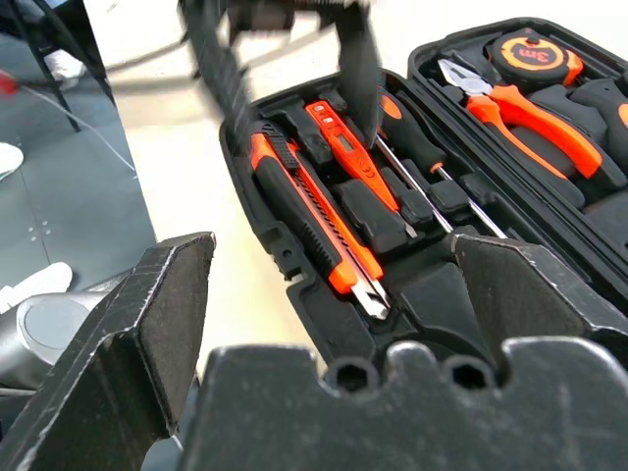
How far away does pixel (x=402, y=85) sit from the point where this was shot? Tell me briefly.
The depth is 28.1 cm.
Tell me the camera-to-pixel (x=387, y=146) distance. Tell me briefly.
Depth: 26.9 cm.
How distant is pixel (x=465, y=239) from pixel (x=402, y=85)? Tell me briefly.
That's roughly 21.2 cm.
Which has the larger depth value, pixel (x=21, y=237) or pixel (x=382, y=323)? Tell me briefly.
That's pixel (x=21, y=237).
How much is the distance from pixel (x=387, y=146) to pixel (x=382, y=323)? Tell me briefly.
Around 12.9 cm, point to point.
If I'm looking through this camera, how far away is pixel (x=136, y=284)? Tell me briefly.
Estimated at 6.7 cm.
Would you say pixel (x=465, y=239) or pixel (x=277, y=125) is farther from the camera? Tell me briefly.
pixel (x=277, y=125)
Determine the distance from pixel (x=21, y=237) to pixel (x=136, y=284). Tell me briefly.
They're about 148.6 cm apart.
